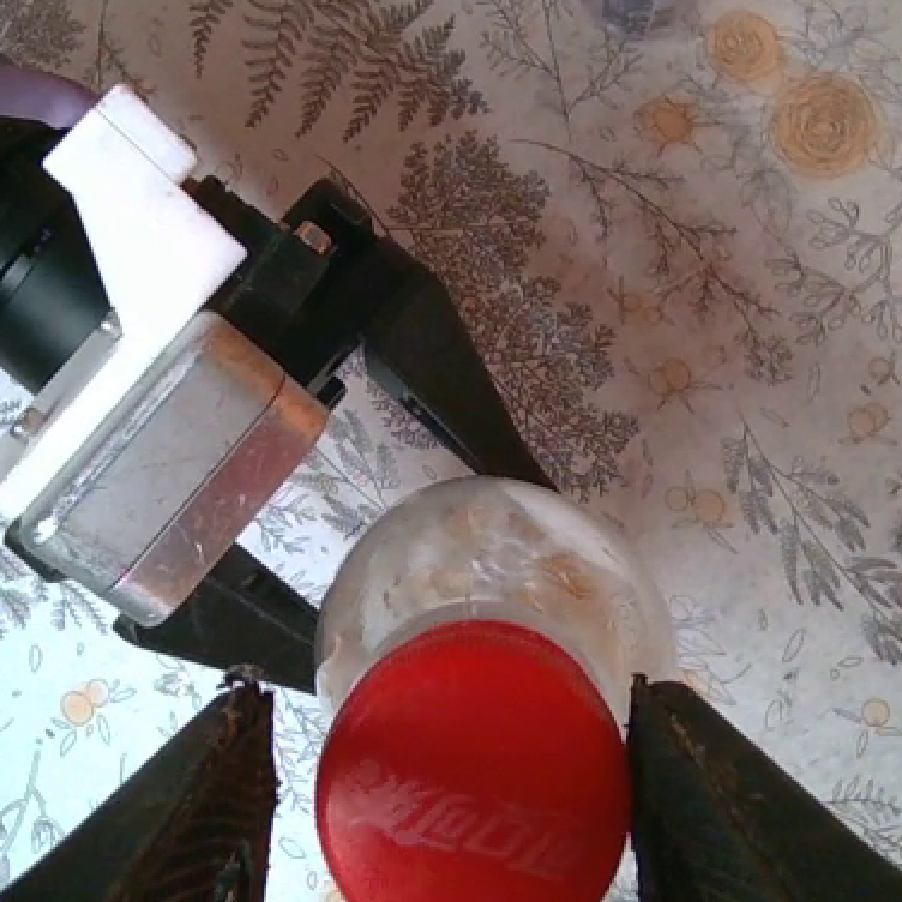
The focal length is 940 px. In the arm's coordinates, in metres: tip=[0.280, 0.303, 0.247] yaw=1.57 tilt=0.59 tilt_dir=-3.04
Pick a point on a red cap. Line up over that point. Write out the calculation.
Red cap: at (471, 800)
Spot straight below the gripper: (450, 731)
Gap right in the image ≈ 0.002 m
Gap up in the image ≈ -0.004 m
Image right, in the arm's axes = (cos(yaw), sin(yaw)) = (cos(1.57), sin(1.57)) = (0.001, 1.000)
Image up, in the arm's axes = (-sin(yaw), cos(yaw)) = (-1.000, 0.001)
Move = gap right × image right + gap up × image up = 0.002 × (0.001, 1.000) + (-0.004) × (-1.000, 0.001) = (0.004, 0.002) m
Target = tip + move = (0.280, 0.303) + (0.004, 0.002) = (0.284, 0.305) m
Length of the move = √(0.004² + 0.002²) = 0.004 m
Lined up before moving (within 0.02 m)? 0.004 < 0.02, so yes
